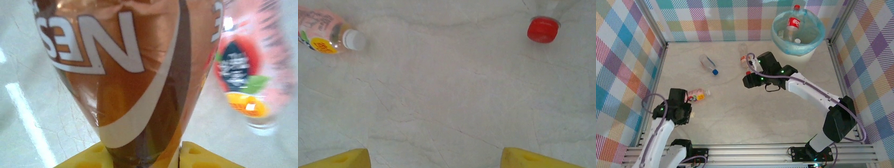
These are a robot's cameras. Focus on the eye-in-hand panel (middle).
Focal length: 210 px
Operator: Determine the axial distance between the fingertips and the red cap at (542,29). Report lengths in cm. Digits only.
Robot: 16.0
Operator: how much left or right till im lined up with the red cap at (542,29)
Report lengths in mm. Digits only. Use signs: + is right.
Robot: 119
